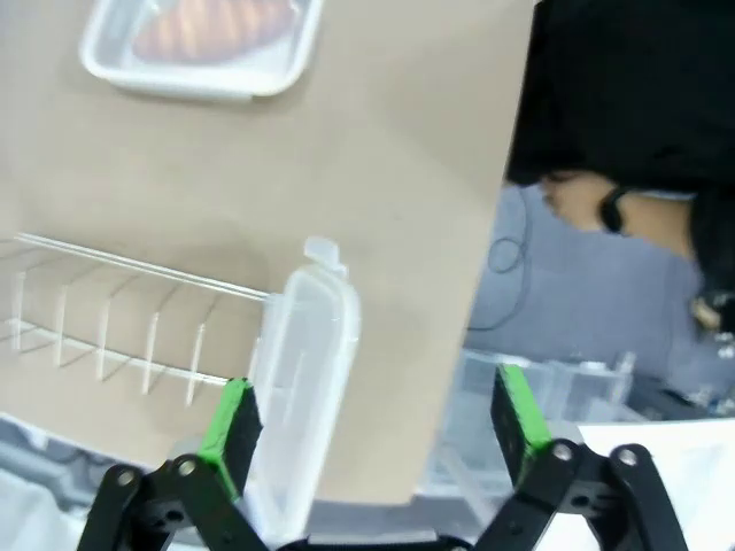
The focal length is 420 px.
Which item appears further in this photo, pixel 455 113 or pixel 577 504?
pixel 455 113

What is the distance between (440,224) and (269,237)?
6.24 inches

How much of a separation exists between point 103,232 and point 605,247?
5.318 ft

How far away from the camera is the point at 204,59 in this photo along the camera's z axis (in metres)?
0.308

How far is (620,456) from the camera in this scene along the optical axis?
8.2 centimetres

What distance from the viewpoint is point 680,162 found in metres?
0.321

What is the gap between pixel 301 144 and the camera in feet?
1.157

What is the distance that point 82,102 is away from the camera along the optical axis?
302 millimetres

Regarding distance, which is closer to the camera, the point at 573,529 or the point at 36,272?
the point at 36,272

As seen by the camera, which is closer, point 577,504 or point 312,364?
point 577,504

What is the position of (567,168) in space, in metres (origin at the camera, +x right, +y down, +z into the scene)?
(0.265, -0.152, 0.497)

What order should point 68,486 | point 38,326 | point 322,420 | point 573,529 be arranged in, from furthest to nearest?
1. point 68,486
2. point 573,529
3. point 38,326
4. point 322,420

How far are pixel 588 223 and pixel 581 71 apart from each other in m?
0.189

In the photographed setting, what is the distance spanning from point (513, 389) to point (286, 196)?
289 millimetres

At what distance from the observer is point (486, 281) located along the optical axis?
1.371m

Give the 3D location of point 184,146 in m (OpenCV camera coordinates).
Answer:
(-0.161, -0.120, 0.332)

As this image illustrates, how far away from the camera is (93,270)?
0.330m

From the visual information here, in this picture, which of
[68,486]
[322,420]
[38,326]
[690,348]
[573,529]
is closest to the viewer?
[322,420]

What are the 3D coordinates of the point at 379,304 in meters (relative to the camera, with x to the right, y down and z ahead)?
(0.011, 0.020, 0.389)

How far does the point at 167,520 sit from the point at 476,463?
1.531 metres

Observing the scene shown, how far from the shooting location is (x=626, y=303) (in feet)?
4.963

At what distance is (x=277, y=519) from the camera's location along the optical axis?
25.3 centimetres

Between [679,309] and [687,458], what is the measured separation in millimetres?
1416
